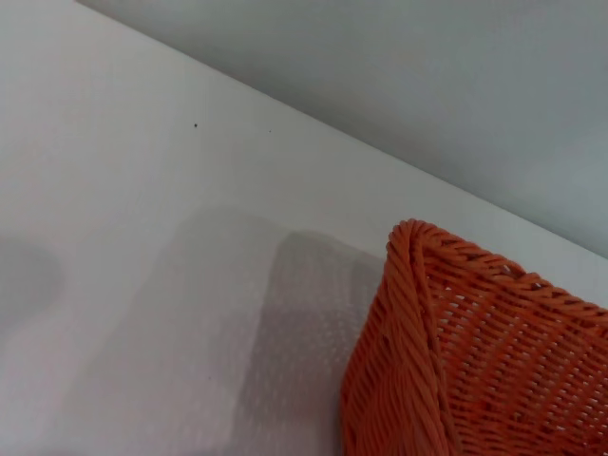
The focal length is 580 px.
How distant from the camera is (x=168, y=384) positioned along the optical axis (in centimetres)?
25.0

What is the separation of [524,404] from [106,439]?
0.225 metres

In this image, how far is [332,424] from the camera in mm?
285

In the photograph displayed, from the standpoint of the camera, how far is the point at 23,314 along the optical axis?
23.3cm

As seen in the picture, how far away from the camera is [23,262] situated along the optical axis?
0.804 feet

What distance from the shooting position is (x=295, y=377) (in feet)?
0.944

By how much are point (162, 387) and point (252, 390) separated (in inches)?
1.71

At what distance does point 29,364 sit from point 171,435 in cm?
6.2

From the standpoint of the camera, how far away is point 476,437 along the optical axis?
31.5 cm

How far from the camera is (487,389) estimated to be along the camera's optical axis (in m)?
0.319

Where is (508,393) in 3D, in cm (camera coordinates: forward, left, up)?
(32.2, -11.6, -9.0)

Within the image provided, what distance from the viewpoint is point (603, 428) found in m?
0.343

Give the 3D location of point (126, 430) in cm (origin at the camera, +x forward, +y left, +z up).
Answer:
(23.0, 6.7, -7.9)

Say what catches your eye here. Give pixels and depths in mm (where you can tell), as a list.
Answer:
- table (143, 237)
- orange basket (456, 351): 308 mm

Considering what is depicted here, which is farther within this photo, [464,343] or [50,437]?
[464,343]
